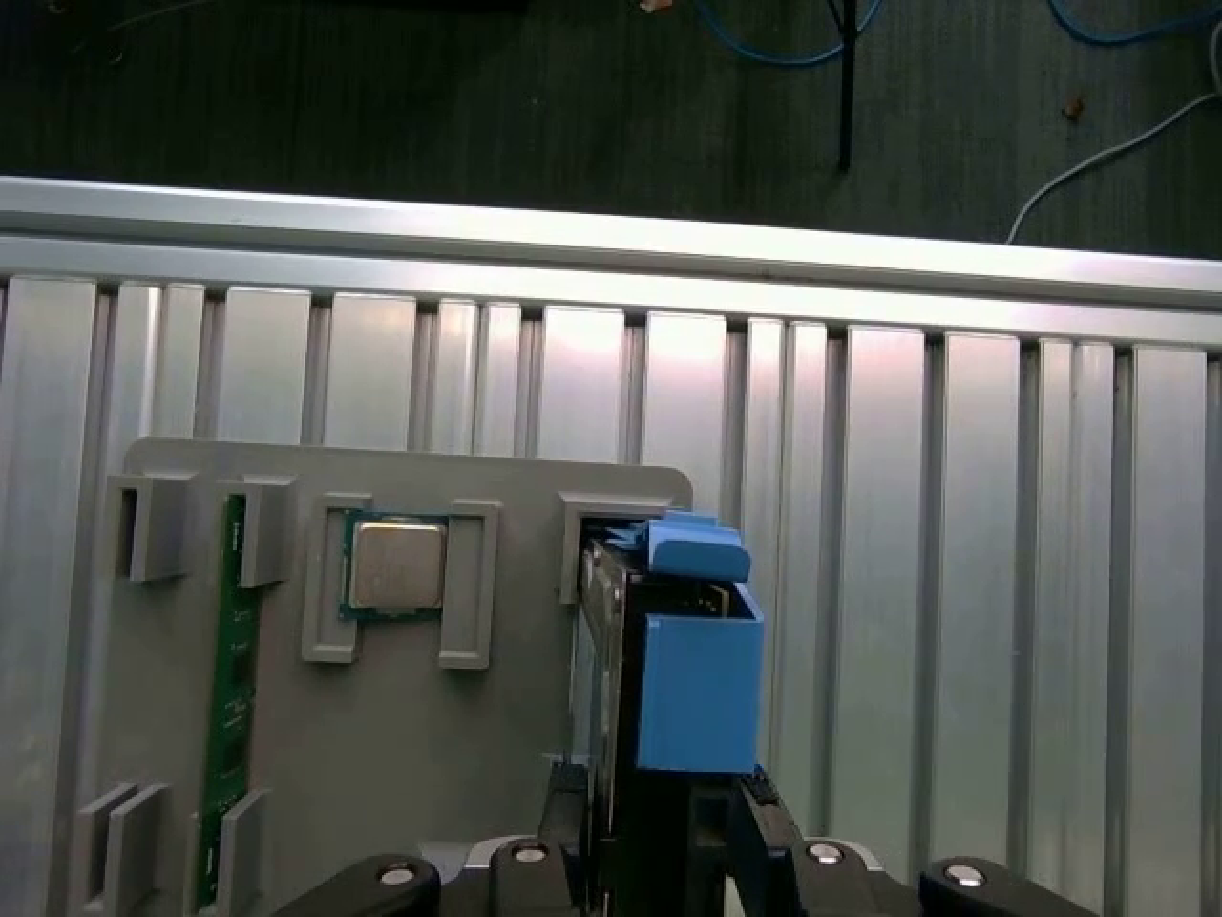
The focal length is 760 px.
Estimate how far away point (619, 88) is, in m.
1.127
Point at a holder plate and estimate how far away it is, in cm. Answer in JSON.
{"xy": [382, 803], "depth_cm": 26.5}
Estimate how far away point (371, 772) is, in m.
0.265
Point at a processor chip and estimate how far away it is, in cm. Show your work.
Position in the image: (394, 566)
Edges: (392, 616), (397, 517)
Size in the image = √((397 - 392)² + (616 - 517)²) = 99 px
Real size ≈ 3.4 cm
Distance = focal length · real size / size in the image = 760 · 3.4 / 99 = 26.1 cm
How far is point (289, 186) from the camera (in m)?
1.081
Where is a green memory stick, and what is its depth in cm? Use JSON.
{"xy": [231, 688], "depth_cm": 24.8}
